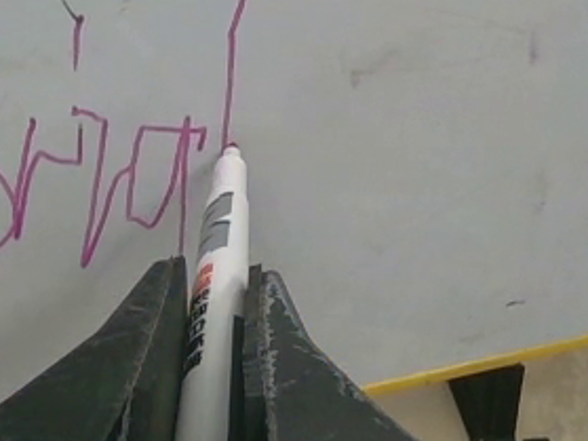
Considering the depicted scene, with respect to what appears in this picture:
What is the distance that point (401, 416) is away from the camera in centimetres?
39.1

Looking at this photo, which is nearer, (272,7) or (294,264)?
(272,7)

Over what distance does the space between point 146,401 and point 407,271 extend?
0.174 metres

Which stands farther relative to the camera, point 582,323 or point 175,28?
point 582,323

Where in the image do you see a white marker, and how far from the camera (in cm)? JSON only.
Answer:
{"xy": [211, 233], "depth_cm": 16.0}

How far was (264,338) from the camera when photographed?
0.351ft

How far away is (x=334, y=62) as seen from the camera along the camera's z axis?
20.6 cm

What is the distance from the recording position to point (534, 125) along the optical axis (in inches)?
9.46

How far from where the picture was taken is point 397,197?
0.778 ft

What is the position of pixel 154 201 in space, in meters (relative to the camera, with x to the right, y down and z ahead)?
(-0.036, -0.005, 0.210)

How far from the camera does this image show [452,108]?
8.93 inches

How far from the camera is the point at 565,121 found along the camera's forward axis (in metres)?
0.244

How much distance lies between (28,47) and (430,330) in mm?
159

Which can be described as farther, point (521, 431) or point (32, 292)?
point (521, 431)

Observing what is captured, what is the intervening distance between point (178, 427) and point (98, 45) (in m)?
0.106

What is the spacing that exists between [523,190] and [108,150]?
128 mm

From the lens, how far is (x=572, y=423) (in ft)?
1.390

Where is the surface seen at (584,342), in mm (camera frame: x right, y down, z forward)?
(106, 44, 307)
